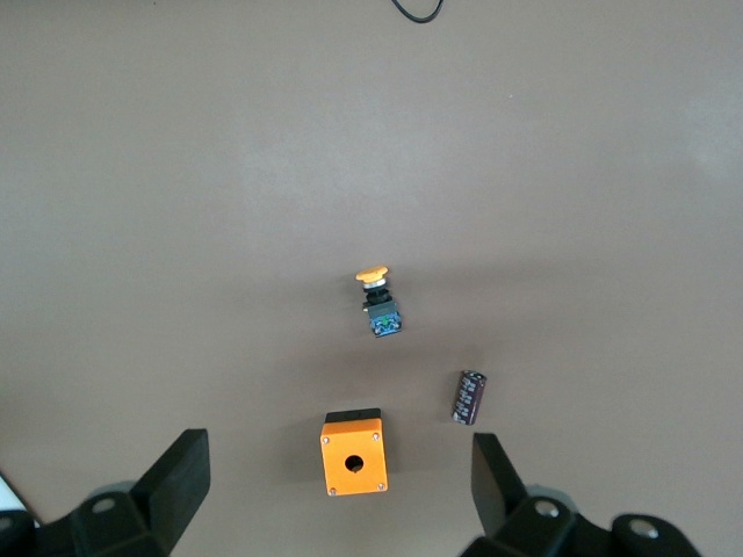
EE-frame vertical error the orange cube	down by 183 mm
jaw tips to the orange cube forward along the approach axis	340 mm
